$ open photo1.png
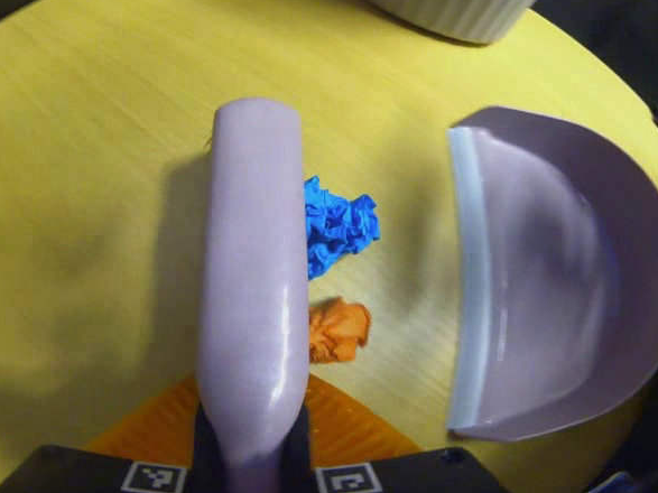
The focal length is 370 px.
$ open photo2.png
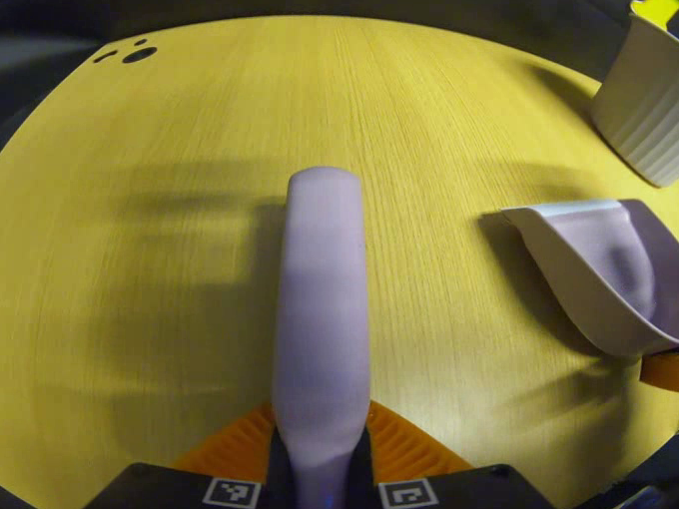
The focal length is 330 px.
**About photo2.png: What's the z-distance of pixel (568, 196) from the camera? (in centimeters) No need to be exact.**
25 centimetres

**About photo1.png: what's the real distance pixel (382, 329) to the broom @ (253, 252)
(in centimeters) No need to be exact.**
10 centimetres

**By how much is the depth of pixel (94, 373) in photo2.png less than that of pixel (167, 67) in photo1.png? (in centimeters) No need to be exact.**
4 centimetres

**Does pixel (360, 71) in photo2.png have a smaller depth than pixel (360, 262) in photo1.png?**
no

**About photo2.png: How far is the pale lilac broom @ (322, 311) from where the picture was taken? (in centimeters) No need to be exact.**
12 centimetres

